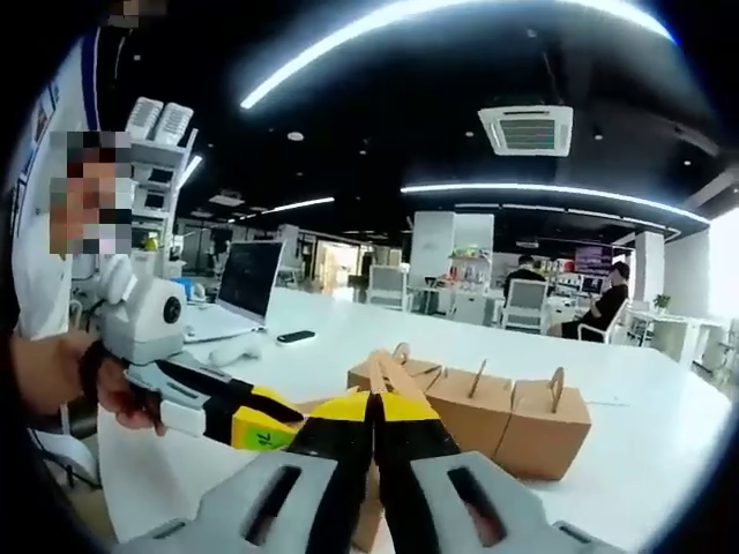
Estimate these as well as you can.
[request] Camera-to-spot at (x=544, y=170) range? Round it.
[reply] 249 cm
[request] Camera-to-spot at (x=358, y=331) range? Round it.
[reply] 76 cm
[request] Camera-to-spot at (x=166, y=266) range? Round it.
[reply] 138 cm
[request] Camera-to-spot at (x=478, y=285) range? Round it.
[reply] 349 cm
[request] Camera-to-spot at (x=551, y=387) range? Round it.
[reply] 21 cm
[request] Camera-to-spot at (x=485, y=427) range? Round it.
[reply] 20 cm
